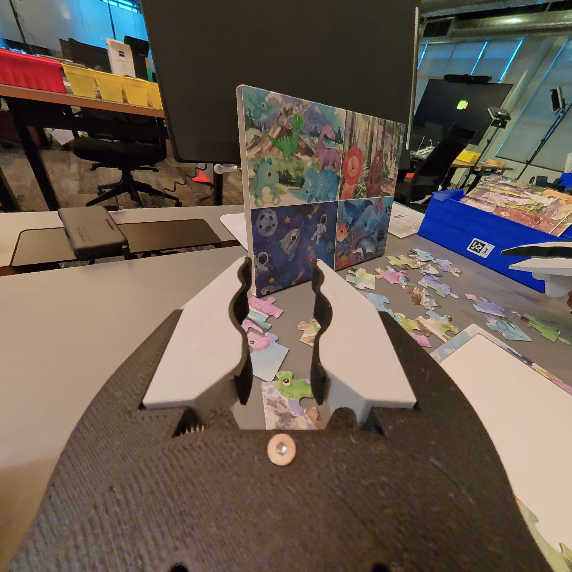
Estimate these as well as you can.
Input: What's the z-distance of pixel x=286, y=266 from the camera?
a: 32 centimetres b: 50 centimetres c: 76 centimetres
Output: a: 32 centimetres
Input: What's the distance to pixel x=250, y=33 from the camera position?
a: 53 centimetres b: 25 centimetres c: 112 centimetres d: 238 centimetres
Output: b: 25 centimetres
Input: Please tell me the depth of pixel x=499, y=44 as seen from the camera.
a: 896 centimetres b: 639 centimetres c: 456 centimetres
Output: c: 456 centimetres
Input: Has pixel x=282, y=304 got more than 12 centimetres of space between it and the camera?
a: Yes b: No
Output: a: Yes
